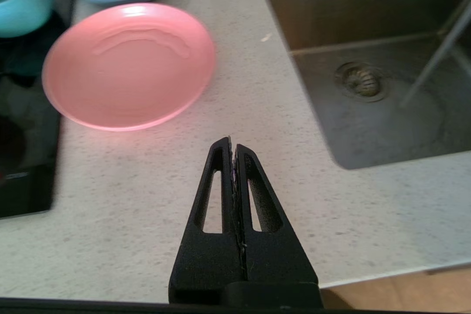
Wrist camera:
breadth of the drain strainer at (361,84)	11.2 cm.
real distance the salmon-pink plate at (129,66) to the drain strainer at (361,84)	50.6 cm.
